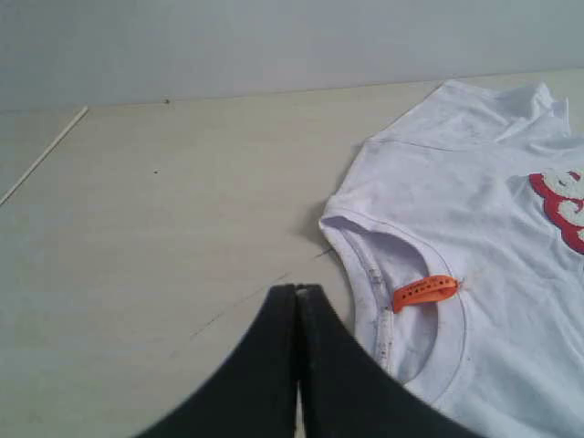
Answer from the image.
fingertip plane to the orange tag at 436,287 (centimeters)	18.0
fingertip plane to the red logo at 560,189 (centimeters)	28.9
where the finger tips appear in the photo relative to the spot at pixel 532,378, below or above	above
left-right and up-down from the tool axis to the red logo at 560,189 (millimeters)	right: 244 and down: 65
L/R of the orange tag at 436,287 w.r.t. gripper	right
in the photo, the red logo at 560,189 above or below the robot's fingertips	above
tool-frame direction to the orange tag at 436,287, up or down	down
